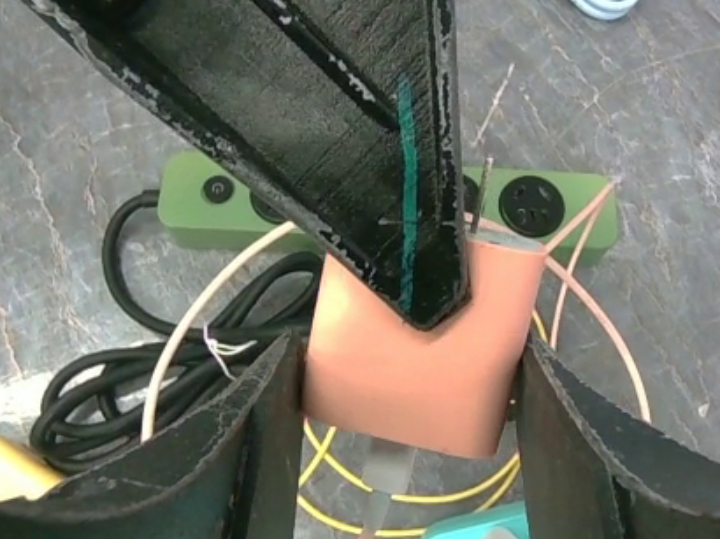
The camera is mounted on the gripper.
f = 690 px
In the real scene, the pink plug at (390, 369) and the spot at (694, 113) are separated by 0.377 meters, point to point.
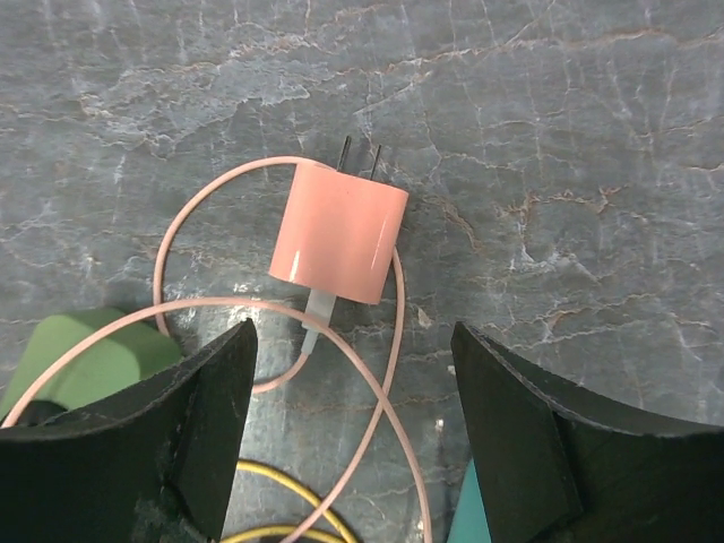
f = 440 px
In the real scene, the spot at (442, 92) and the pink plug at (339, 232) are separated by 0.078 meters, point to point.
